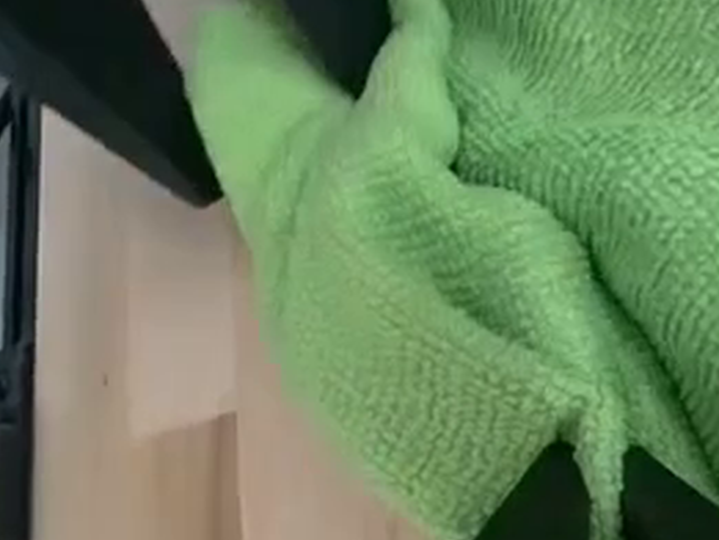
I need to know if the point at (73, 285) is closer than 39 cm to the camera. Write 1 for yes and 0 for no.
1

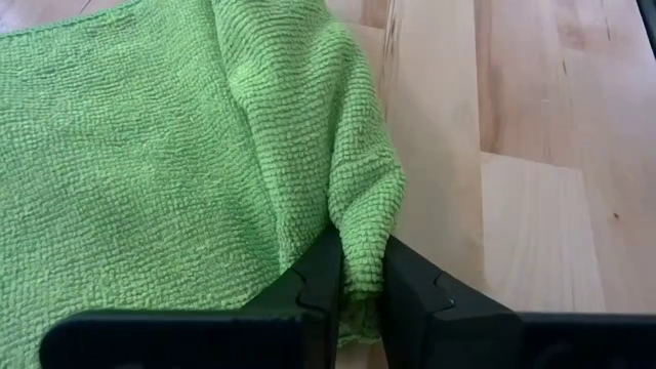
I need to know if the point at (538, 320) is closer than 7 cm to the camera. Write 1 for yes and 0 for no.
1

